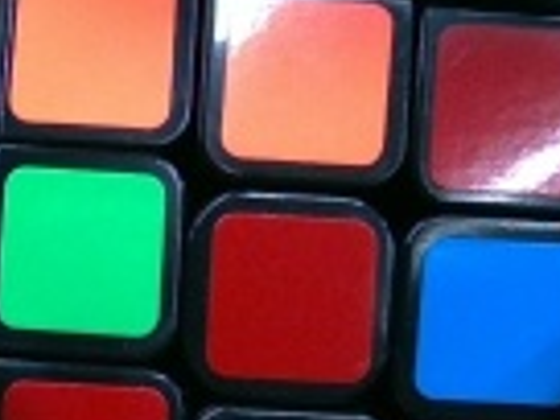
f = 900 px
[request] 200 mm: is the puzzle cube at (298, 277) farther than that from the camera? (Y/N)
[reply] N
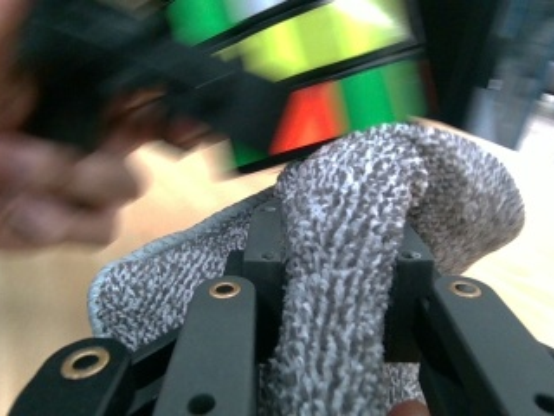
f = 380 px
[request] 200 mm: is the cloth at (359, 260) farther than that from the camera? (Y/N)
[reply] N
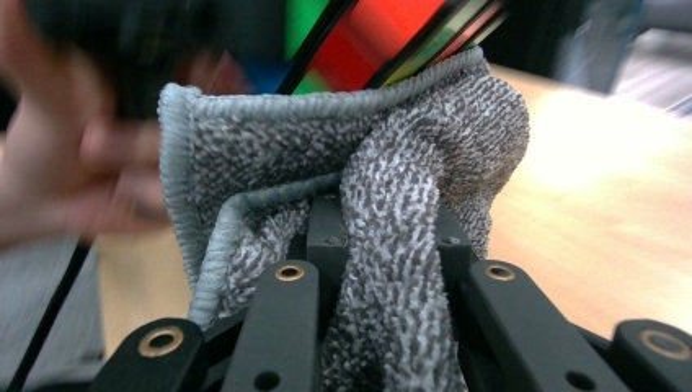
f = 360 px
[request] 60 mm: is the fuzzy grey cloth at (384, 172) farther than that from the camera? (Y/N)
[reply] Y
